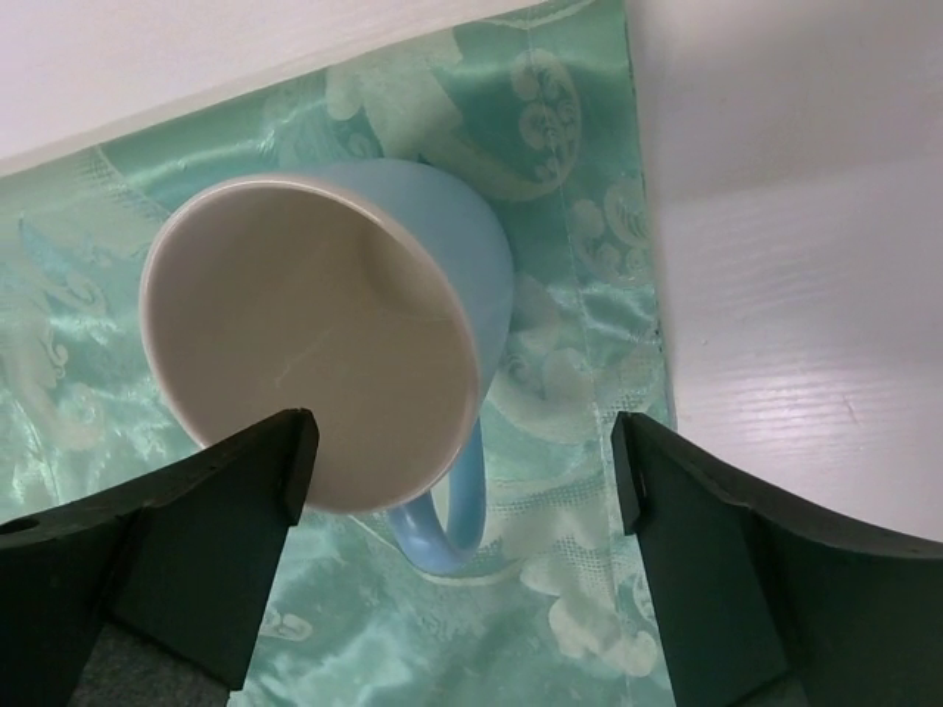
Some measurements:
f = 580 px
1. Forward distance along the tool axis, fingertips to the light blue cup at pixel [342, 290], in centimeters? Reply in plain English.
Ignoring sideways offset, the light blue cup at pixel [342, 290] is ahead of the fingertips along the gripper's axis by 6.5 cm.
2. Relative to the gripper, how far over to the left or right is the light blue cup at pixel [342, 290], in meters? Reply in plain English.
The off-center distance of the light blue cup at pixel [342, 290] from the gripper centerline is 0.044 m left.
